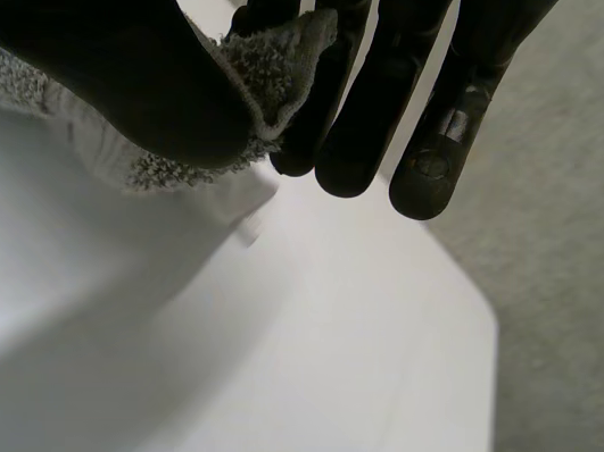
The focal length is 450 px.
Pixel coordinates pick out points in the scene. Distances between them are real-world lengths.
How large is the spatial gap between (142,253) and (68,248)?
51 millimetres

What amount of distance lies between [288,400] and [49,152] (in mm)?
244

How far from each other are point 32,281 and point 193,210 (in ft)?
0.486

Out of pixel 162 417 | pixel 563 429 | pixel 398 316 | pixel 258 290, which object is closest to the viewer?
pixel 162 417

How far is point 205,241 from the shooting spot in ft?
1.183

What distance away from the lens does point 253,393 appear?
1.009 ft

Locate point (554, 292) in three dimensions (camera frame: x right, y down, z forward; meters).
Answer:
(0.375, 0.099, 0.687)

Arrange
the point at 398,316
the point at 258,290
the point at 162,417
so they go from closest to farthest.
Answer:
1. the point at 162,417
2. the point at 258,290
3. the point at 398,316

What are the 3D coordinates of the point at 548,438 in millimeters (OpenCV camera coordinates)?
(411, 356, 780)

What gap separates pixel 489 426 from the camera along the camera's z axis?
51.5 cm

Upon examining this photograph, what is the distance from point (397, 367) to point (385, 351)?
0.019m

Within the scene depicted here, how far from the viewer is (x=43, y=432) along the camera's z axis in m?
0.209

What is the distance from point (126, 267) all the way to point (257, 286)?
0.371 ft

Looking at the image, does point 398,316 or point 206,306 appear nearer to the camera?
point 206,306

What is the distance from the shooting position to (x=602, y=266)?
648mm

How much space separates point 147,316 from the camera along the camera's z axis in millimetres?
284

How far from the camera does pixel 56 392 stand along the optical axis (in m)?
0.222

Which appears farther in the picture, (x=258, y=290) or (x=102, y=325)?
(x=258, y=290)

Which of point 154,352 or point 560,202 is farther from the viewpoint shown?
point 560,202

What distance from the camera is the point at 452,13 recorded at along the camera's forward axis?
604 millimetres

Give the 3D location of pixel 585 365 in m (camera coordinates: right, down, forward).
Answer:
(0.430, 0.212, 0.709)

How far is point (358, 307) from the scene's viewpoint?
0.455 meters

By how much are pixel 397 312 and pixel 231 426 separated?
0.268 m
